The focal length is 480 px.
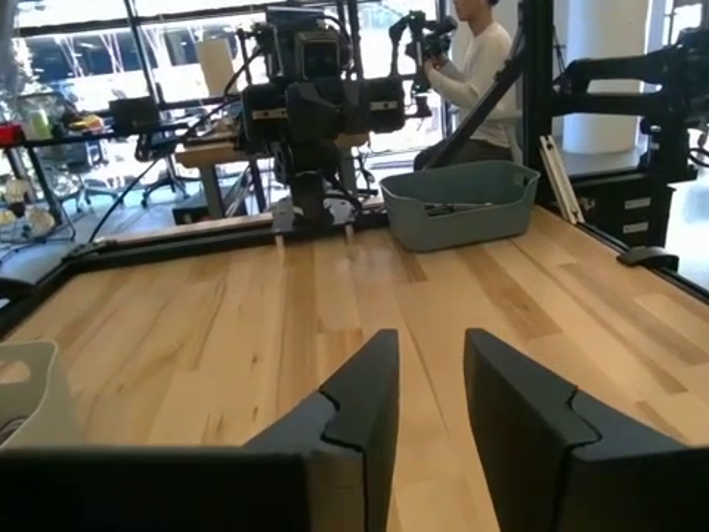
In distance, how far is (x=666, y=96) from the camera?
2.340ft

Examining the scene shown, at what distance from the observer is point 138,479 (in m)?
0.037

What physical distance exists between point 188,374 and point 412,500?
0.253 m

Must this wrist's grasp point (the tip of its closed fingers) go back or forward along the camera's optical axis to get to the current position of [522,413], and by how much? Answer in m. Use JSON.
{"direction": "back", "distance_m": 0.038}

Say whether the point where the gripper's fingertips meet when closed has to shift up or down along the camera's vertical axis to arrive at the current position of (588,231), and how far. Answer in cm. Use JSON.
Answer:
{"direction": "up", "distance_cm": 6.7}

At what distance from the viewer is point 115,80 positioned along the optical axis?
4.498m

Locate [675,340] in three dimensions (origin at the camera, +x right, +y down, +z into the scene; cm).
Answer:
(26.8, 6.2, 37.7)

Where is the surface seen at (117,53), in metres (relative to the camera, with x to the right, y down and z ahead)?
(-2.109, -1.894, 4.428)

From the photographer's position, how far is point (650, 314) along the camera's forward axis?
42.0cm

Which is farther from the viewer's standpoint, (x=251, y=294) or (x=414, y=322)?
(x=251, y=294)

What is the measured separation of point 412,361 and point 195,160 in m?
1.783

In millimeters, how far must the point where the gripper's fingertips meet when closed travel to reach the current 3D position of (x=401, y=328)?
360

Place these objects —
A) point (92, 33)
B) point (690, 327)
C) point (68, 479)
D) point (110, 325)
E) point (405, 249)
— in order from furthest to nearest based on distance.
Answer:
point (92, 33) > point (405, 249) > point (110, 325) > point (690, 327) > point (68, 479)

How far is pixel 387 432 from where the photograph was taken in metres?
0.079

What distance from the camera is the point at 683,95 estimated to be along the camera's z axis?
701 mm

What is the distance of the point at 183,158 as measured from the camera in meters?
1.976

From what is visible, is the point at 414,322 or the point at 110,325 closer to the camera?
the point at 414,322

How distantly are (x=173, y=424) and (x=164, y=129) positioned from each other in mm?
4515

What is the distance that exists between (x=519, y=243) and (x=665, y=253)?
0.562 feet

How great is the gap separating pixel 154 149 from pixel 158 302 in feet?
14.695

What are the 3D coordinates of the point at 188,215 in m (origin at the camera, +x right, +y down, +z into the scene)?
(-0.900, -0.277, 2.683)

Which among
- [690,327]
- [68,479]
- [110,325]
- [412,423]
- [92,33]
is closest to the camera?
[68,479]

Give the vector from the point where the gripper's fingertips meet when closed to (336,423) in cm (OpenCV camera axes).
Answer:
(-2.1, 0.1, -4.4)

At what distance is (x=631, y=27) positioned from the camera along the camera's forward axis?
3563 mm

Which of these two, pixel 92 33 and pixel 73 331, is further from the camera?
pixel 92 33

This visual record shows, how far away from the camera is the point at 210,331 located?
0.517 meters

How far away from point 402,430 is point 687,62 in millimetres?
690
